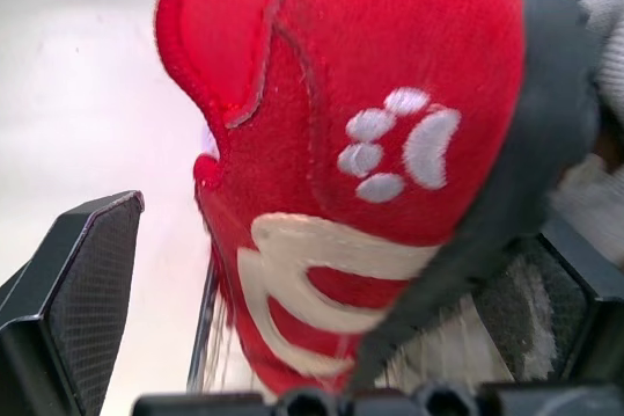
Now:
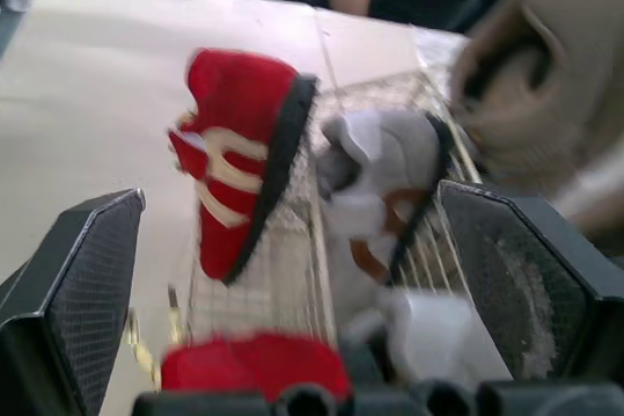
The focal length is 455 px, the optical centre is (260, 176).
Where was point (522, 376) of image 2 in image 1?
on the gripper
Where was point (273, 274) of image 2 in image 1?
hidden
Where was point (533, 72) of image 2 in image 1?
out of view
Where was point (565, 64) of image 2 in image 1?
out of view
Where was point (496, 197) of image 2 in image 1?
on the gripper
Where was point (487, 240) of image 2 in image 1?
on the gripper
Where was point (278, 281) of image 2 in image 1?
hidden
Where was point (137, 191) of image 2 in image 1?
on the gripper
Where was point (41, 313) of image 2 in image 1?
on the gripper
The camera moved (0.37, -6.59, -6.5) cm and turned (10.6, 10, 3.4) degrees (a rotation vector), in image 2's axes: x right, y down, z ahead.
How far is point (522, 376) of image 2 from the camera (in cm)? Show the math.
In image 1: it moves with the camera, so can't triangulate
Depth ≈ 7.3 cm
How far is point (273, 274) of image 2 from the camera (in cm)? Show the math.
In image 1: hidden, so can't triangulate
Depth ≈ 37.6 cm
